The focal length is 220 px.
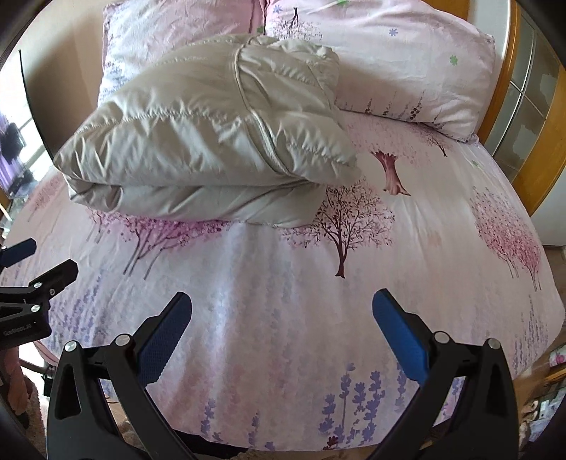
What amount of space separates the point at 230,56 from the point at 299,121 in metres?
0.12

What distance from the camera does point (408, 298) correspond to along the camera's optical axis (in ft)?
0.54

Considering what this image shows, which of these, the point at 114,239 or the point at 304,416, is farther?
the point at 114,239

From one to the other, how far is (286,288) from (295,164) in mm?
99

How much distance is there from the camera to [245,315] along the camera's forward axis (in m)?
0.16

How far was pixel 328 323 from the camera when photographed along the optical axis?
0.16m

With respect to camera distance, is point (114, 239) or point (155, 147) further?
point (114, 239)

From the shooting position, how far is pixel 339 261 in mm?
190

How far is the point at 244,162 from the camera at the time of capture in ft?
0.42

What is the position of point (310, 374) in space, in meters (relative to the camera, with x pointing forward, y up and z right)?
(0.134, -0.105, 0.021)

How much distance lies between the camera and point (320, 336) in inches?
5.97

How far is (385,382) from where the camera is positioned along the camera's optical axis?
12.4 cm

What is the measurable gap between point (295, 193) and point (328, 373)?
5.58 inches

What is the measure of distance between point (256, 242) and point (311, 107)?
125 millimetres

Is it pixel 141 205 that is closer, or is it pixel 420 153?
pixel 141 205

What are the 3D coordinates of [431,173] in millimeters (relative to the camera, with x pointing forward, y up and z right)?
(272, 89, 232)

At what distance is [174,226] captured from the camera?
0.22 meters

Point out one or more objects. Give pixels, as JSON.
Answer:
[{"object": "wooden headboard", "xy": [449, 7]}]
